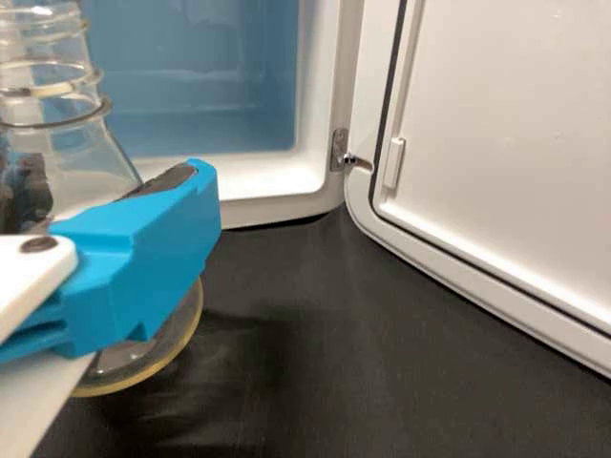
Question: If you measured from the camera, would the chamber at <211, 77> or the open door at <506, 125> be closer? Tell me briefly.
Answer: Should be the open door.

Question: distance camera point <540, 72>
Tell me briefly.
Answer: About 201 millimeters.

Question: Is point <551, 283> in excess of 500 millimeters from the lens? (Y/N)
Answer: N

